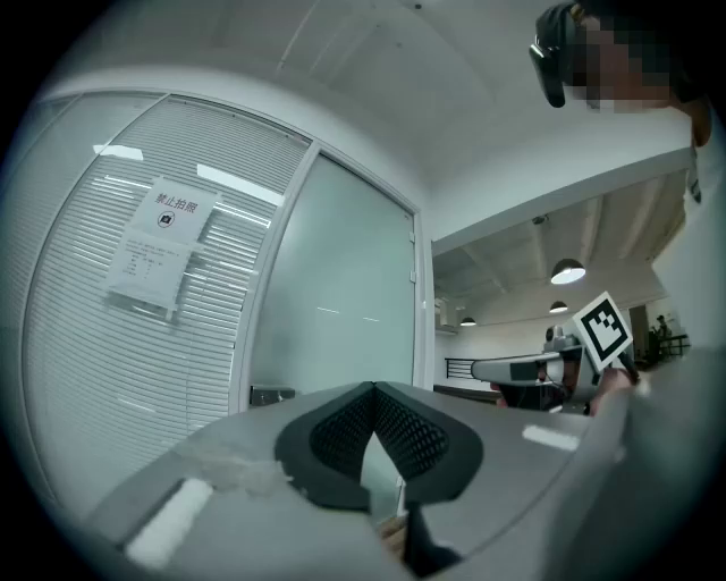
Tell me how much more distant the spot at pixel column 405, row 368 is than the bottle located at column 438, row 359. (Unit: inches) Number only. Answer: no bottle in this image
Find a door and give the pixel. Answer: column 339, row 284
